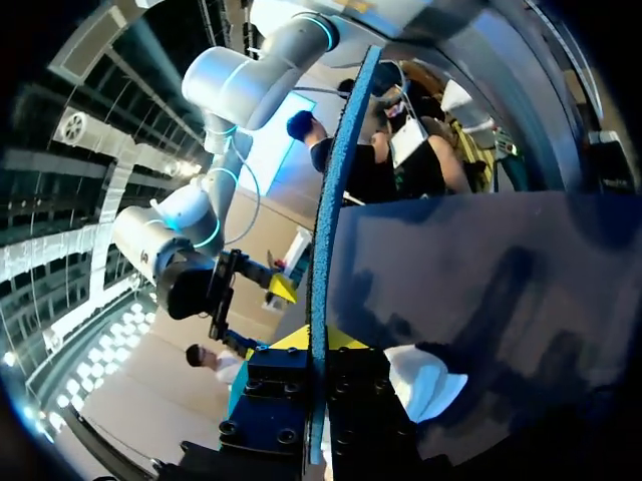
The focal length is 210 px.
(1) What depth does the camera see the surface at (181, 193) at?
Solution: Approximately 37.4 centimeters
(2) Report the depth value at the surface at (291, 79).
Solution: Approximately 28.0 centimeters
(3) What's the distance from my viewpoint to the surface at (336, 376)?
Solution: Approximately 7.1 centimeters
